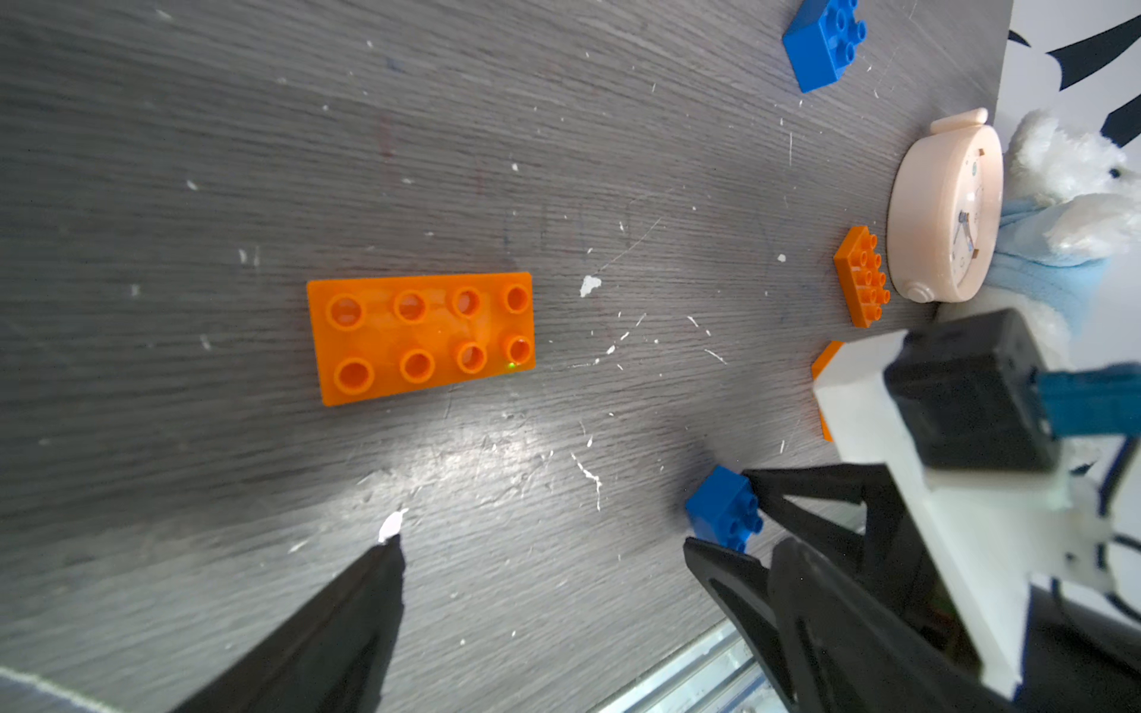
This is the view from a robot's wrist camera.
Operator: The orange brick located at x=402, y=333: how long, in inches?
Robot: 2.4
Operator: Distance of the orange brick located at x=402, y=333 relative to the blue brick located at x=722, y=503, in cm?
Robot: 17.2
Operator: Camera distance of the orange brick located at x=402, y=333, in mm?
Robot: 114
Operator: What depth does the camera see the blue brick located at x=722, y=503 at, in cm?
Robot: 20.3
